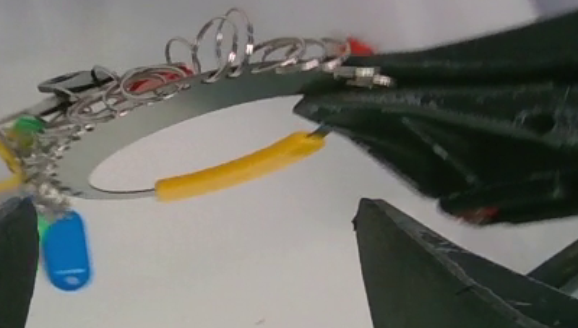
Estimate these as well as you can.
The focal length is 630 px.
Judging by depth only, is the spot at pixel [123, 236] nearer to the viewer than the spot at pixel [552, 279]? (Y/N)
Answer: Y.
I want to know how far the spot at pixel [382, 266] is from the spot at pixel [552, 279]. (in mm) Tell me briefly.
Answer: roughly 566 mm
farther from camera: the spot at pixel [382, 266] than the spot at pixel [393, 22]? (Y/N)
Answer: N.
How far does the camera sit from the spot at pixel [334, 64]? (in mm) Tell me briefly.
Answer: 220 mm.
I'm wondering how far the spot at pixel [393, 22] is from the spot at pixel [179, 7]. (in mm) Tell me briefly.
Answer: approx 230 mm
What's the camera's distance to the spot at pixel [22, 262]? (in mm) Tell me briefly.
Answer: Around 129 mm.
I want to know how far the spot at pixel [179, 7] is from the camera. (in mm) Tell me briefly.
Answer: Roughly 406 mm from the viewpoint.
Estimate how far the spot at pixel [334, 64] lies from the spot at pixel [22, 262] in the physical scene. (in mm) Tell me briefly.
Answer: roughly 129 mm
